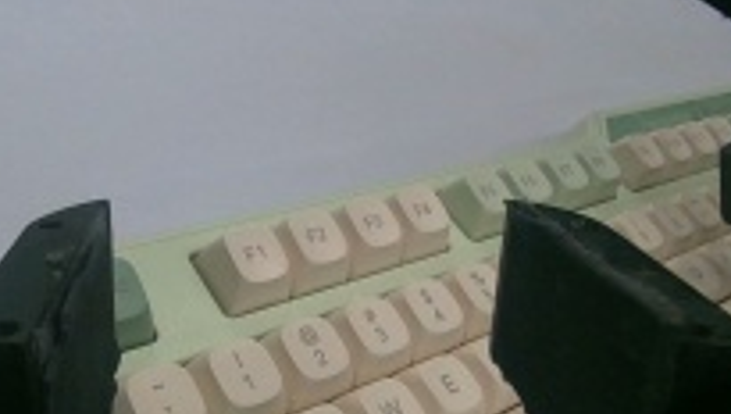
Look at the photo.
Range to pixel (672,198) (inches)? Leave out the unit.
11.0

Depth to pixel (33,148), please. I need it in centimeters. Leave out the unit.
22.6

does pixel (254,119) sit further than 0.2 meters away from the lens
yep

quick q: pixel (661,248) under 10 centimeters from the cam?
nope

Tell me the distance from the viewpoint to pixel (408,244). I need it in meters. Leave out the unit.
0.205

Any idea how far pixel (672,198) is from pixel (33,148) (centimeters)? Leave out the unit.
20.9

